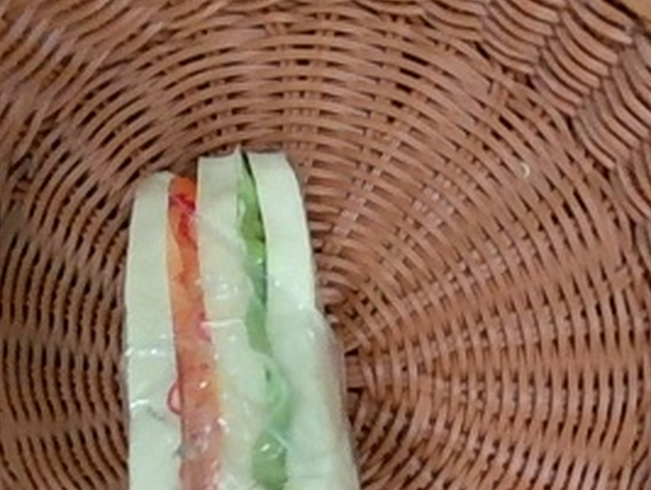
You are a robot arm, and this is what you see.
When the point at 45,264 and the sandwich near 235,435 are compared by camera distance, the farther is the point at 45,264.
In this image, the depth of the point at 96,330 is roughly 11.8 inches.
In this image, the depth of the point at 91,93 is roughly 11.9 inches.
The point at 559,28 is at a depth of 10.2 inches.
